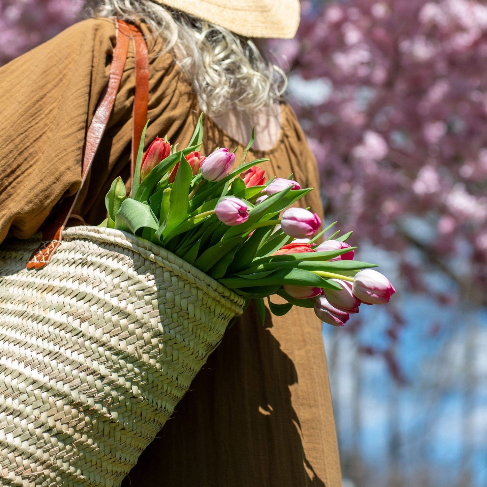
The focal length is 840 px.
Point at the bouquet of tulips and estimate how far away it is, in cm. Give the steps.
Position in the image: (242, 231)
Endpoints: (118, 178), (386, 302)
Size in pixels = √((386 - 118)² + (302 - 178)²) = 295 px
Physical size ≈ 38.2 cm
Depth = focal length · physical size / size in pixels = 840 · 38.2 / 295 = 108.8 cm
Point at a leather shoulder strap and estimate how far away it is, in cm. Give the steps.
Position in the image: (99, 131)
Endpoints: (40, 267), (140, 33)
Size in pixels = √((140 - 40)² + (267 - 33)²) = 254 px
Physical size ≈ 36.9 cm
Depth = focal length · physical size / size in pixels = 840 · 36.9 / 254 = 122.0 cm
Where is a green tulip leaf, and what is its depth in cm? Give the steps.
Position in the image: (180, 195)
Endpoints: (169, 233), (185, 158)
Size in pixels = √((185 - 169)² + (233 - 158)²) = 77 px
Physical size ≈ 9.6 cm
Depth = focal length · physical size / size in pixels = 840 · 9.6 / 77 = 104.7 cm
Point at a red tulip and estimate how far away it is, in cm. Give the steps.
Position in the image: (154, 156)
Endpoints: (140, 179), (164, 142)
Size in pixels = √((164 - 140)² + (179 - 142)²) = 44 px
Physical size ≈ 6.0 cm
Depth = focal length · physical size / size in pixels = 840 · 6.0 / 44 = 114.5 cm
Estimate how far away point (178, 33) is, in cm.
138.2
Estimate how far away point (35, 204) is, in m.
1.143
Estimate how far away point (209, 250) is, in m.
1.074
